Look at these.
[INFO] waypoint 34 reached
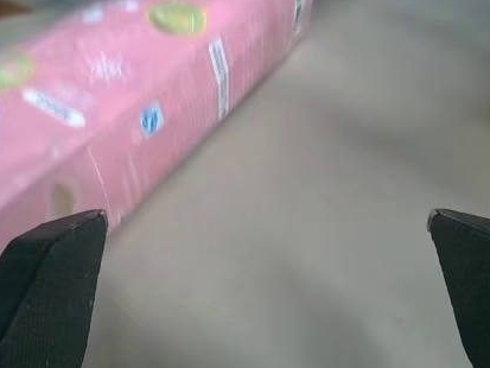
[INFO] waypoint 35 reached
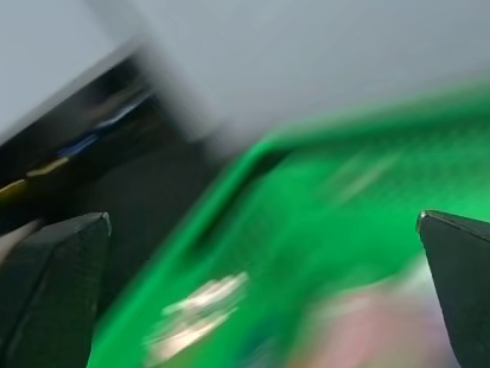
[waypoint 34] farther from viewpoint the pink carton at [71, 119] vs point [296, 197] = point [296, 197]
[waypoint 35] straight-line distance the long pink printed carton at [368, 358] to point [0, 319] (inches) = 9
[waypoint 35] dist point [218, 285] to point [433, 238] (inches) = 10
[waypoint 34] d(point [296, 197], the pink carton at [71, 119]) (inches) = 3
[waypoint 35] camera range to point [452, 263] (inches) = 4
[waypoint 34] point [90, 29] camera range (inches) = 7
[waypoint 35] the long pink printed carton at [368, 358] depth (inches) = 10
